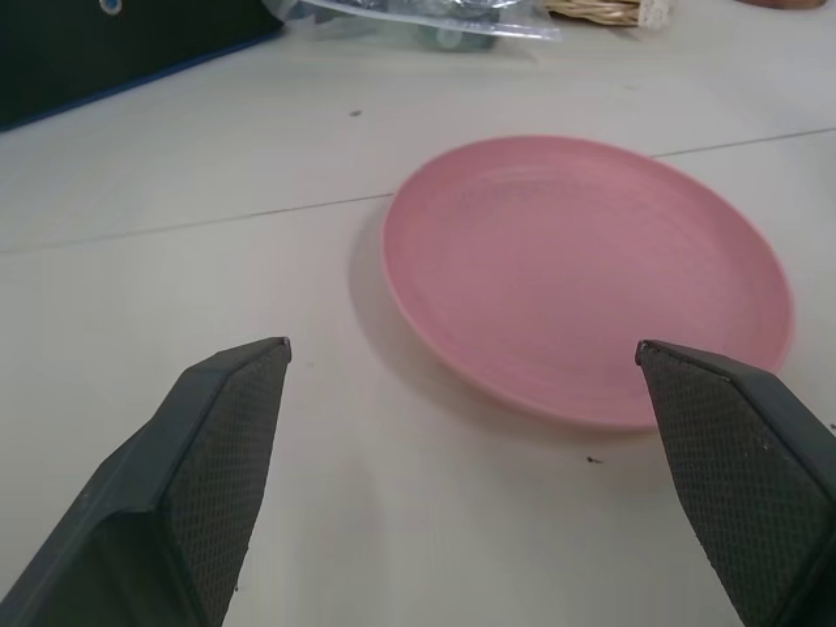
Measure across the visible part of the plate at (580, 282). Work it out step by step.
True size ≈ 19.8 cm
Edges: (383, 231), (790, 336)
Size in the image = √((790 − 383)² + (336 − 231)²) = 420 px
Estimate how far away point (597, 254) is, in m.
0.287
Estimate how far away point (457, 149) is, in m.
0.312
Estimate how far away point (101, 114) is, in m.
0.387
